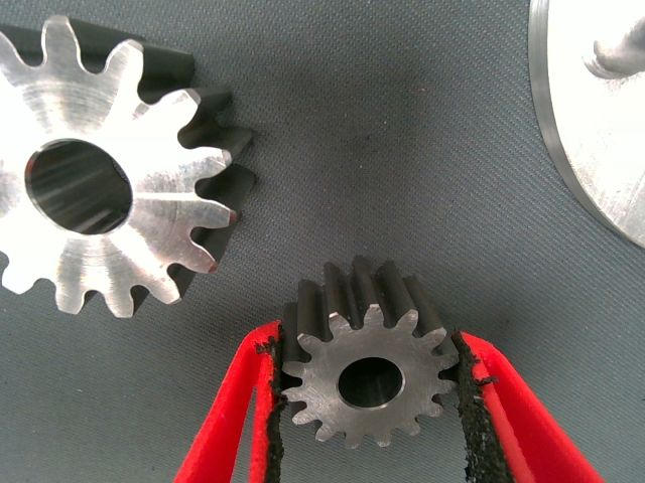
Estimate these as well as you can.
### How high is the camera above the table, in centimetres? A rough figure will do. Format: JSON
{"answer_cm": 10}

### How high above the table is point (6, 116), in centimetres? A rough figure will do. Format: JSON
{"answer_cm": 3}

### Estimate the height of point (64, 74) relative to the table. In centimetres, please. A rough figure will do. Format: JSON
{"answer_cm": 3}

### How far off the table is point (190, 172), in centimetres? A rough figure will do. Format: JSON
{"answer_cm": 3}

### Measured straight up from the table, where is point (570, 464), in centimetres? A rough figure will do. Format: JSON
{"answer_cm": 6}

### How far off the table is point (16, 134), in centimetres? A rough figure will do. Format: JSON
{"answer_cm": 3}

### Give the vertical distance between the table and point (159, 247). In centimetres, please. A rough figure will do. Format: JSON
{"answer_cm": 3}

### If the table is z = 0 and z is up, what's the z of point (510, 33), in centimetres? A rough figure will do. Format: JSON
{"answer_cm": 0}

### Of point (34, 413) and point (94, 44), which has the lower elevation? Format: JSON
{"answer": "point (34, 413)"}

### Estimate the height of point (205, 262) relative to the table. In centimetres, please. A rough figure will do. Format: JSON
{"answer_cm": 3}

